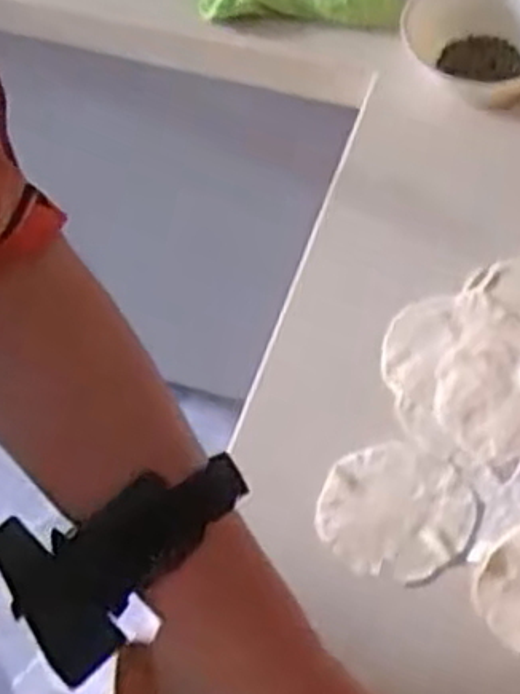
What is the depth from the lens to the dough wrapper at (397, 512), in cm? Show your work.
Edge pixels: (315, 512), (480, 512)
Physical span across the view ≈ 9.2 cm
Span in the image = 480 − 315 = 165 px
Focal length ≈ 1060 px
Distance from the camera = focal length × physical span / span in the image = 1060 × 9.2 / 165 = 59.1 cm
